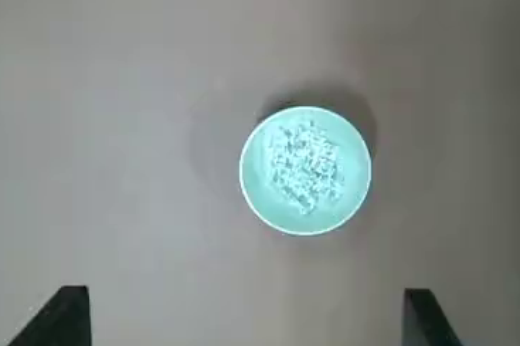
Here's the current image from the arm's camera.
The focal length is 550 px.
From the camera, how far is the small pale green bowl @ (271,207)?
approximately 590 millimetres
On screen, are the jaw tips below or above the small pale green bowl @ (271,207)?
below
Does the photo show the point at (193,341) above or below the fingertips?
below
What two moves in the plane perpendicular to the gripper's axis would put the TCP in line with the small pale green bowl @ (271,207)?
7 millimetres left; 98 millimetres down
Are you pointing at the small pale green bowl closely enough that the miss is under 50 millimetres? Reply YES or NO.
NO
